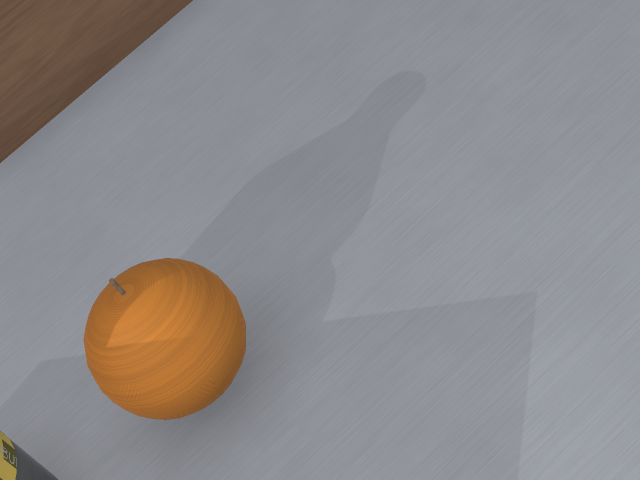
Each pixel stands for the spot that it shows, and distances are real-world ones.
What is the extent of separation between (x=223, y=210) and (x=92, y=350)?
0.158 m

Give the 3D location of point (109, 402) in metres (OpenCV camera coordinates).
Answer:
(-0.111, 0.086, 0.582)

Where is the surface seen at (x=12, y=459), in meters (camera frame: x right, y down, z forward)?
(-0.145, 0.104, 0.519)

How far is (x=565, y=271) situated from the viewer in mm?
492

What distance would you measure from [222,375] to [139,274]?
0.062 meters

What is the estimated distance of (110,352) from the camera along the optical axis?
0.503m

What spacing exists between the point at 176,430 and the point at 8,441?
80mm

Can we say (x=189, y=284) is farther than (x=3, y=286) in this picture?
No

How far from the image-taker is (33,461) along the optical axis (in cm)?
54.3

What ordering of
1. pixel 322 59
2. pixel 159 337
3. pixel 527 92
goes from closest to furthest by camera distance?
pixel 159 337 → pixel 527 92 → pixel 322 59

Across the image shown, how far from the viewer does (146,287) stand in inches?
20.08

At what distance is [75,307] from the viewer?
25.72 inches

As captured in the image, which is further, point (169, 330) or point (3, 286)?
point (3, 286)

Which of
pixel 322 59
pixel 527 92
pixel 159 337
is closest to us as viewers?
pixel 159 337

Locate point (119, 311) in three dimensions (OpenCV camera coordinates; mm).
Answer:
(-92, 33, 507)

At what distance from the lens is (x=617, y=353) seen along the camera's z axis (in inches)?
17.74

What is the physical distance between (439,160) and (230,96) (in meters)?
0.196

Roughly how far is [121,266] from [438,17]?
245 mm

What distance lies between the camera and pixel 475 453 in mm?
451

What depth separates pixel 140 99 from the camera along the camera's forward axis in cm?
78.3

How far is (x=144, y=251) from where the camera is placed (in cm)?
65.7

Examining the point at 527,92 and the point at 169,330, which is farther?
the point at 527,92

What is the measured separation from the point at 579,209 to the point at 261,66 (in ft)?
0.955
